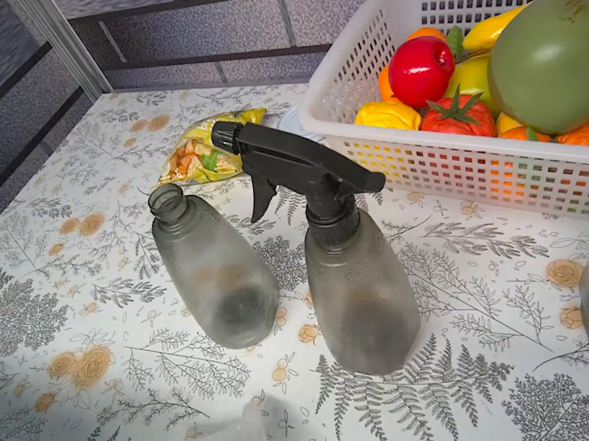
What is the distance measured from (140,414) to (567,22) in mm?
464

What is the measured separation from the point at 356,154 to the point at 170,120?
1.301 ft

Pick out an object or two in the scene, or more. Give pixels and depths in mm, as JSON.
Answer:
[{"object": "basket", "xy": [508, 181], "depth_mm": 356}, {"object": "uncapped bottle", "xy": [211, 270], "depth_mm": 327}, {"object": "black nozzle", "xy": [300, 165], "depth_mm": 217}]

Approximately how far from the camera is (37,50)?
2.603ft

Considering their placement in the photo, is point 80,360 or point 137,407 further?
point 80,360

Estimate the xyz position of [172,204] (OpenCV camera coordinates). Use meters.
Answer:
(-0.089, -0.009, 0.310)

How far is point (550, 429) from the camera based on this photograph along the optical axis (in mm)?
272

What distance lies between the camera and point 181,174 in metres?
0.550

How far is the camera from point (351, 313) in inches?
10.78

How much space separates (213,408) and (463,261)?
26.1 cm

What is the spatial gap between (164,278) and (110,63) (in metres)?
0.534

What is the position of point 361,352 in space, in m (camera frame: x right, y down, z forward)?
(0.052, 0.095, 0.307)

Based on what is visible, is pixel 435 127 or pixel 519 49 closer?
pixel 519 49

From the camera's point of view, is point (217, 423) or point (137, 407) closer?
point (217, 423)

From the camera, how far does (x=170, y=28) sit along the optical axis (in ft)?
2.406

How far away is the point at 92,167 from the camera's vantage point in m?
0.686

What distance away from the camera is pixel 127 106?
0.784 metres

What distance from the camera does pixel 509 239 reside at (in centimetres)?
37.9
